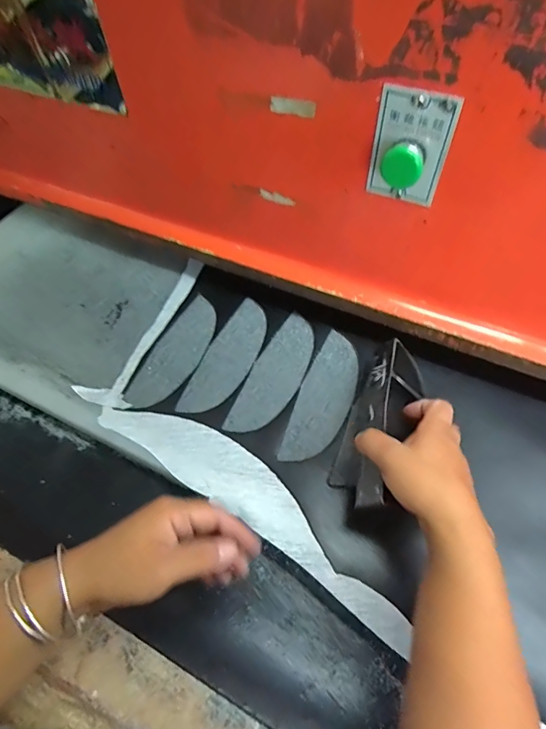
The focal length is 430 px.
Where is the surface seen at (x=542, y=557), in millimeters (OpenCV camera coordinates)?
(256, 183, 409)

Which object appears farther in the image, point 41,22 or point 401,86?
point 41,22

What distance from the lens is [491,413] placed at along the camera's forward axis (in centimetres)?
47.9

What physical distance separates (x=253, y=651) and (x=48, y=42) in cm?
100.8

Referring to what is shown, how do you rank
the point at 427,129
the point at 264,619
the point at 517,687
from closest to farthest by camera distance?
the point at 517,687, the point at 427,129, the point at 264,619

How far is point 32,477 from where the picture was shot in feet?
1.609

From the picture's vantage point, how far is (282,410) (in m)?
0.497

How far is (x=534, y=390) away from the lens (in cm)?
48.8

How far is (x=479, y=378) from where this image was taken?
50.4 centimetres

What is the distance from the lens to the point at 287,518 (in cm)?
43.0

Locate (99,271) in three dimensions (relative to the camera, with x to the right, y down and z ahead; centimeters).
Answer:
(-25.0, -13.4, 62.0)

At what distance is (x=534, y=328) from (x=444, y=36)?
0.280m

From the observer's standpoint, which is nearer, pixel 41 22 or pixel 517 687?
pixel 517 687

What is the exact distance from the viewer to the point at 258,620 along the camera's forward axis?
0.410 m

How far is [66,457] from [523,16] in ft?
1.847

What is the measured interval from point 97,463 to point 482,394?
17.77 inches

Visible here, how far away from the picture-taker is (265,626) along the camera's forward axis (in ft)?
1.336

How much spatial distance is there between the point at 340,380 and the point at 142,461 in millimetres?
246

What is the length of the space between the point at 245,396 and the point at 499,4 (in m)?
0.395

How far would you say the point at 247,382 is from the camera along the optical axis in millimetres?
518

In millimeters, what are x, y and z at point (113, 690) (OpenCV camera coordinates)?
(-138, 280, 371)

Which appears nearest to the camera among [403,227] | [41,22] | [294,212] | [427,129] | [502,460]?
[427,129]

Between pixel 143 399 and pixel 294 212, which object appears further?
pixel 294 212
